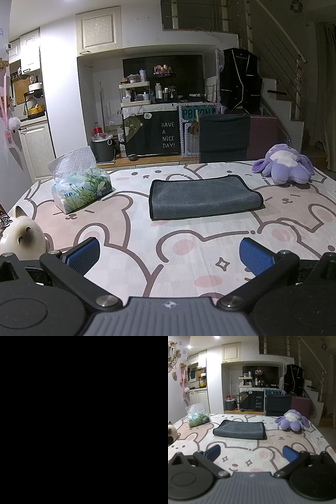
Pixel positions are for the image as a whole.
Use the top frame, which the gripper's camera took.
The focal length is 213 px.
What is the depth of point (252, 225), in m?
0.47
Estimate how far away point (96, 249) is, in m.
0.13
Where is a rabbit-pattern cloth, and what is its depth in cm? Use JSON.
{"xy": [142, 238], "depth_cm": 45.6}
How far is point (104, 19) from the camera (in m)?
1.51
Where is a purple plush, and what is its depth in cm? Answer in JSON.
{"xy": [285, 167], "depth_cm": 61.3}
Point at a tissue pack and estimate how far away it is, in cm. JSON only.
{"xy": [81, 187], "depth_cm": 55.8}
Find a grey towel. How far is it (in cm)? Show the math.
Location: (205, 197)
Edge pixels: (148, 201), (260, 193)
Size in the image = √((260 − 148)² + (201 − 193)²) = 112 px
Actual size ≈ 29.9 cm
Distance = focal length × actual size / size in the image = 213 × 29.9 / 112 = 56.9 cm
